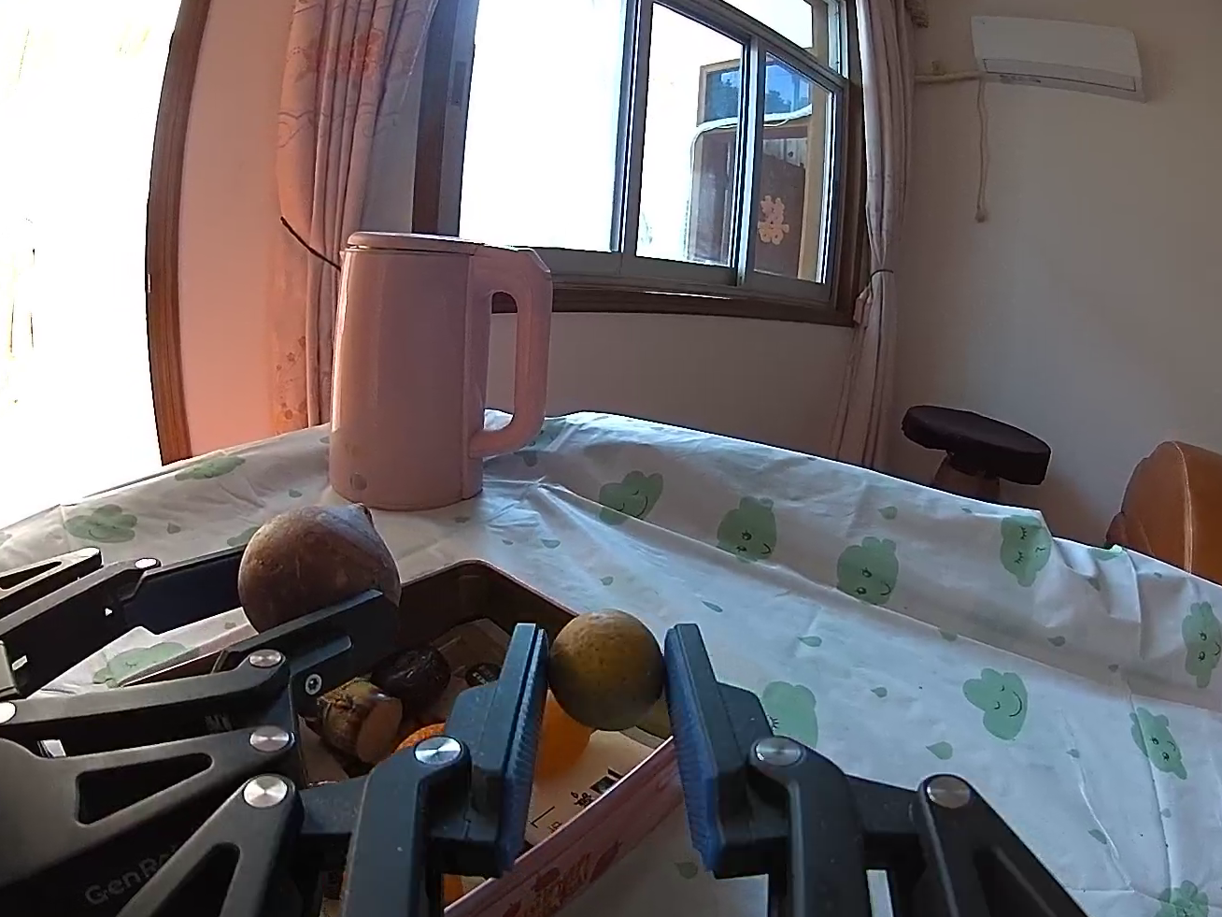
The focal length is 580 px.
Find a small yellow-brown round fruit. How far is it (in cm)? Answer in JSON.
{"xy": [605, 673], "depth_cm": 11.0}
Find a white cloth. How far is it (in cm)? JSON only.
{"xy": [959, 606], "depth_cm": 32.1}
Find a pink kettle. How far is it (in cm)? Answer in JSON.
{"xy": [408, 441], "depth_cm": 42.7}
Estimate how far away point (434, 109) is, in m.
0.958
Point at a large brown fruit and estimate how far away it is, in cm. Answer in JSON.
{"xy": [310, 559], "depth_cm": 13.6}
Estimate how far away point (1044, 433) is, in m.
1.812
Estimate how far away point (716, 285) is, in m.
1.725
